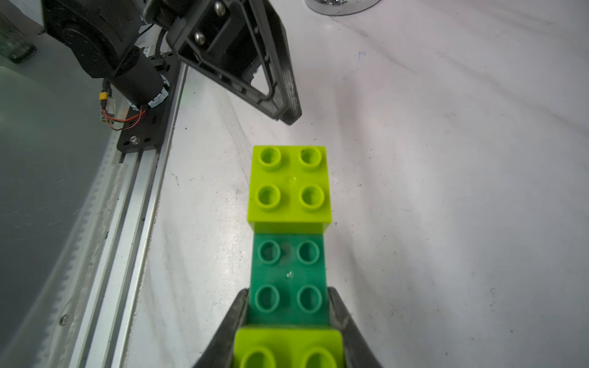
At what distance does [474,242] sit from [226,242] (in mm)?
246

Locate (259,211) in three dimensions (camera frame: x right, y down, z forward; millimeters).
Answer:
(-10, 9, 74)

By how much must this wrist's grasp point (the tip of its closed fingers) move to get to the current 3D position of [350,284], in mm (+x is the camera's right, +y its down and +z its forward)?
(58, 38, 99)

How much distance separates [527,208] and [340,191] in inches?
6.88

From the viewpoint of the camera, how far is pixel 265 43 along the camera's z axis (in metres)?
0.131

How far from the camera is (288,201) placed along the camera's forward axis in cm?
7.6

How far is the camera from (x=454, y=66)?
280 mm

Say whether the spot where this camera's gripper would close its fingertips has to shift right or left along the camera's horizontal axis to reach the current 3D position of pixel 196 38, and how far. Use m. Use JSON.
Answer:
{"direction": "left", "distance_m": 0.059}

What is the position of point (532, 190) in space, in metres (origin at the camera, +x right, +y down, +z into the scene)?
(0.241, 0.007, 0.203)

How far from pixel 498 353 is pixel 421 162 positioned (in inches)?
6.43

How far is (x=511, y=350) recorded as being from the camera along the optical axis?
0.160 meters

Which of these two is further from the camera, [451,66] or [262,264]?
[451,66]

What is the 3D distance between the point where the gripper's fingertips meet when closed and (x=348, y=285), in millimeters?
120

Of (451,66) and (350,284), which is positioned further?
(451,66)

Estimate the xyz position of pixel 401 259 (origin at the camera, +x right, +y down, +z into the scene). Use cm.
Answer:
(10.8, 6.8, 19.6)

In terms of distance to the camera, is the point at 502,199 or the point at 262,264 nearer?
the point at 262,264

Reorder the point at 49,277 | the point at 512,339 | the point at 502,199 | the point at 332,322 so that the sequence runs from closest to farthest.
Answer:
the point at 332,322, the point at 512,339, the point at 502,199, the point at 49,277

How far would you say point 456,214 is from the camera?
20.5cm

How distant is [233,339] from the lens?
0.202ft

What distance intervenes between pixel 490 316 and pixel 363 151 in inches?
6.95

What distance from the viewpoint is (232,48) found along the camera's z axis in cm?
14.6

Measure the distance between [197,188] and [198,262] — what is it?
0.086m

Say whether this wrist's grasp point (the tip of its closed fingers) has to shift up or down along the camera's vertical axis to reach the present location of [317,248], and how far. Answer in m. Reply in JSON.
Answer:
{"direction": "up", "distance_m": 0.028}

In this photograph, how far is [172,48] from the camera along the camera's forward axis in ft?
0.448

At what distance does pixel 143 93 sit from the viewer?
0.301 meters

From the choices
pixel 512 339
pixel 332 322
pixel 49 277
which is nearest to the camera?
pixel 332 322

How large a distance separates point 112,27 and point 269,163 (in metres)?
0.286
